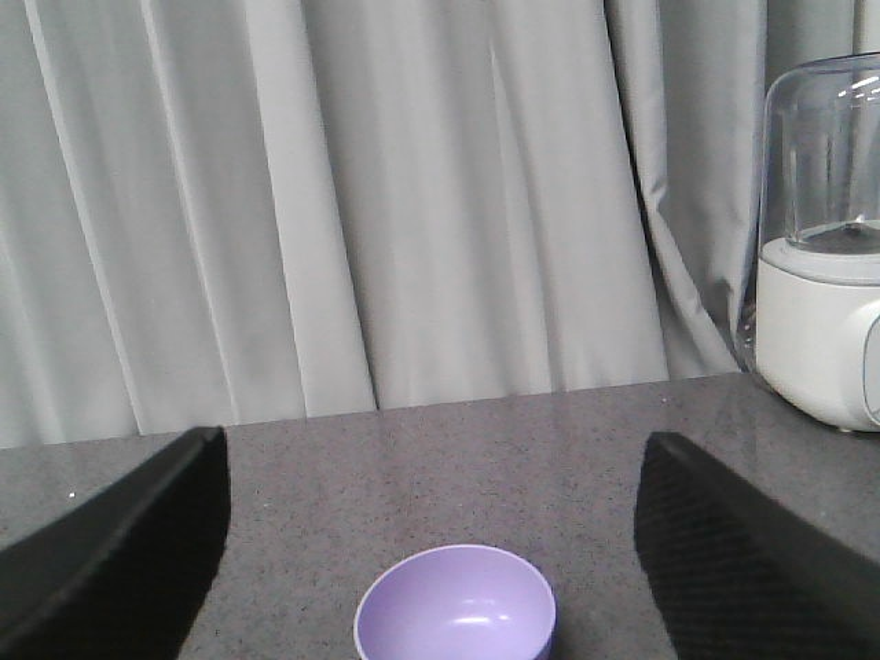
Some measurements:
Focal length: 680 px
Prompt: how much do we translate the arm in the plane at right angles to the fingers to target the bowl
A. right: 1.5 centimetres, down: 31.5 centimetres B. right: 1.5 centimetres, up: 31.5 centimetres
Response: A.

Prompt: how far forward along the approach axis is the bowl relative to the finger tips
A. 29.5 centimetres B. 57.1 centimetres C. 15.3 centimetres D. 110.5 centimetres
Response: A.

